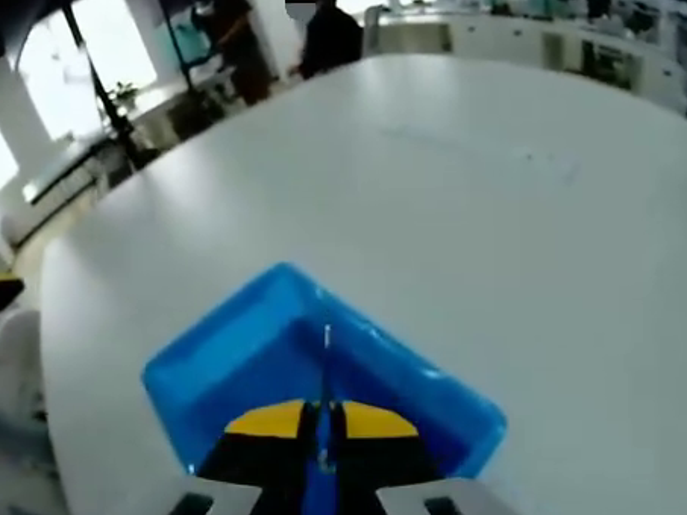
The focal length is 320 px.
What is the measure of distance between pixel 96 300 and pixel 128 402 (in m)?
0.171

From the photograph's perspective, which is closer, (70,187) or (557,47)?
(557,47)

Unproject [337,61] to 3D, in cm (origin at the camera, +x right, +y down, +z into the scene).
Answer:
(-1.6, -108.2, 153.6)

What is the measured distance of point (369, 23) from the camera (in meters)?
1.419

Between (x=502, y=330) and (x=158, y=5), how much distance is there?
6.268 feet

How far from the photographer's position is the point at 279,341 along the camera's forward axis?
0.735 feet

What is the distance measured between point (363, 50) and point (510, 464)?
1.828 m

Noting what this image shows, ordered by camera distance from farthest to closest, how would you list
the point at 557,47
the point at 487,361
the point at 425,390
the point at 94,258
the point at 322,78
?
the point at 557,47 > the point at 322,78 > the point at 94,258 > the point at 487,361 > the point at 425,390

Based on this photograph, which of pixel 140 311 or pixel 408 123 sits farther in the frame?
pixel 408 123

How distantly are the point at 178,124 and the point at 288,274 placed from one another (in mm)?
2498

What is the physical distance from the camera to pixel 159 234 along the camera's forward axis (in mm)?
376

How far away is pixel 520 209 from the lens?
0.278 m

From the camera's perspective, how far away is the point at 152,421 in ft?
0.619

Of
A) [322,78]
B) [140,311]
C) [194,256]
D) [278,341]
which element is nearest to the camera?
[278,341]

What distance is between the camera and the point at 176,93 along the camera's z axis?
1528mm

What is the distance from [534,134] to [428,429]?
418mm

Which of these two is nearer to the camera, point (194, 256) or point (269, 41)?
point (194, 256)

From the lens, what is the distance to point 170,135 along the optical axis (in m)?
2.183

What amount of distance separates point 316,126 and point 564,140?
0.409m

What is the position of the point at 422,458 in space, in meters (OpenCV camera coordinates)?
(0.021, 0.050, 0.067)

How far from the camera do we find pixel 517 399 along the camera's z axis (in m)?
0.163

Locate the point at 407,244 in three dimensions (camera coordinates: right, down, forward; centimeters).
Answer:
(5.6, -1.1, 27.6)

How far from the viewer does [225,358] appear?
20.1 centimetres
